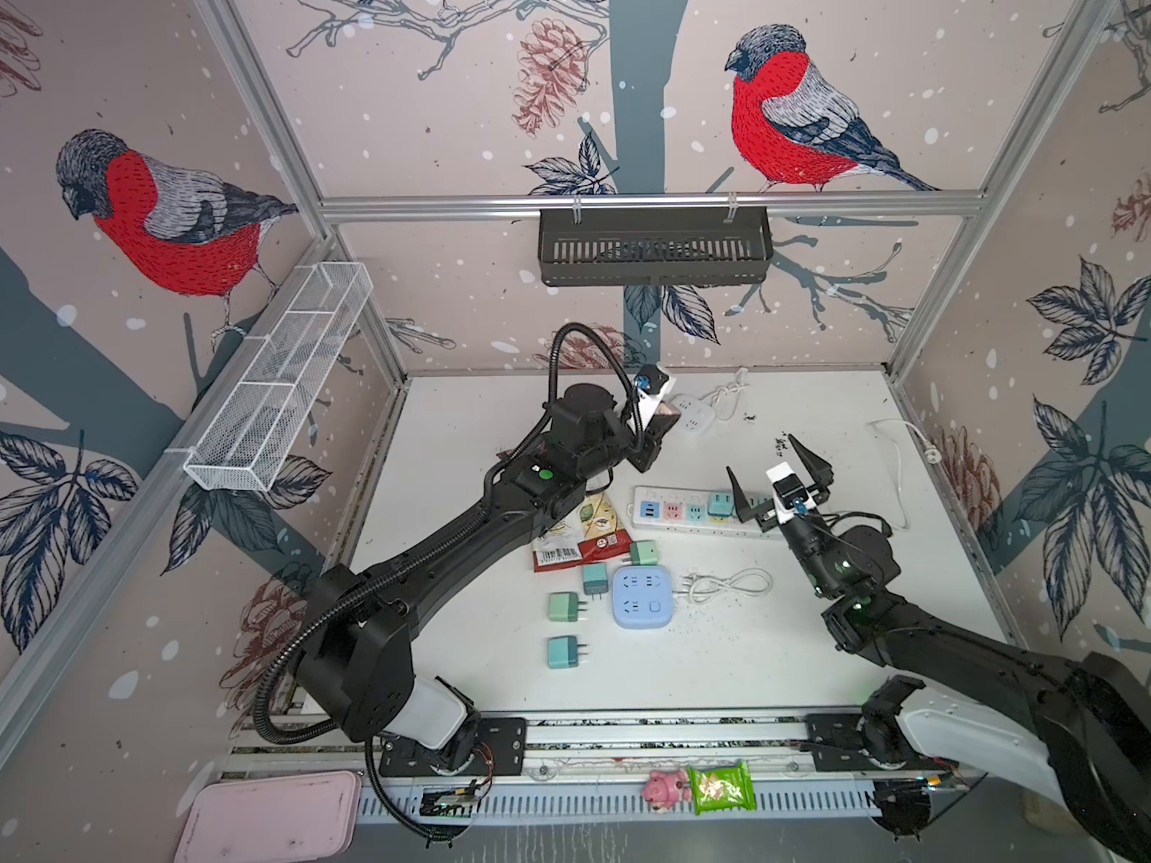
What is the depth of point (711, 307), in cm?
115.7
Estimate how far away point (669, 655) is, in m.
0.833
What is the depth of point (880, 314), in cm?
116.1
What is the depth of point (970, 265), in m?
1.014
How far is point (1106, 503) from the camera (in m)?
0.711
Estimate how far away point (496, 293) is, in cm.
112.2
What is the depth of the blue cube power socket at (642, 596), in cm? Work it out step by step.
Actual size ≈ 10.6 cm
Edges: (611, 596), (674, 596)
Size in the image = 674 − 611 = 63 px
Focal length ≈ 520 px
Depth = focal length × actual size / size in the image = 520 × 10.6 / 63 = 87.5 cm
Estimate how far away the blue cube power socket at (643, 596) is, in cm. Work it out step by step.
Actual size ≈ 10.1 cm
Edges: (643, 564), (643, 628)
Size in the image = 628 − 564 = 64 px
Depth = focal length × actual size / size in the image = 520 × 10.1 / 64 = 82.1 cm
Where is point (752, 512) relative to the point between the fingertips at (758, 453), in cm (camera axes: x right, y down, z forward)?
-2.4, 7.4, -6.0
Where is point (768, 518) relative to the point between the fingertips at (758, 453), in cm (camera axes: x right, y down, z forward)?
-0.3, 8.3, -6.1
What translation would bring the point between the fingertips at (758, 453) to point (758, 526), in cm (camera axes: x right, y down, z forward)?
-1.5, 9.4, -5.6
